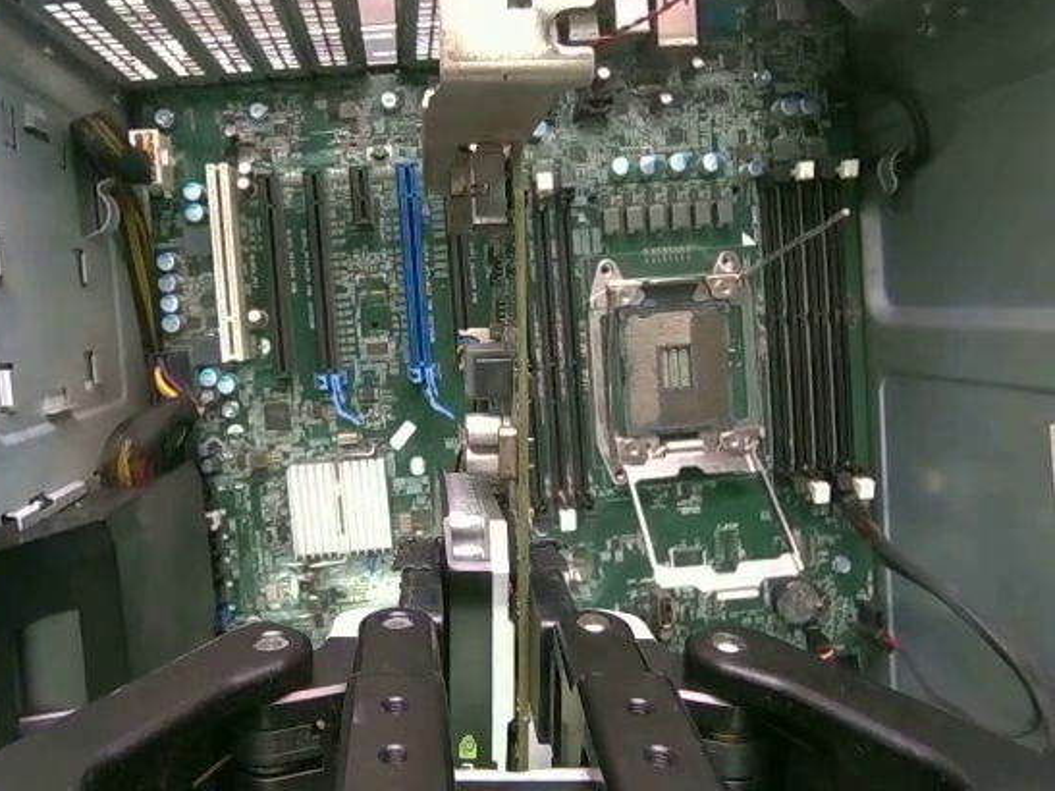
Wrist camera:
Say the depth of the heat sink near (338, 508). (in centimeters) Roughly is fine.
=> 34 cm from the camera.
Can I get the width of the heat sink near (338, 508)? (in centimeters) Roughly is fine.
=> 4 cm wide.
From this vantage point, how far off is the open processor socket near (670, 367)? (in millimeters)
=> Its depth is about 346 mm.
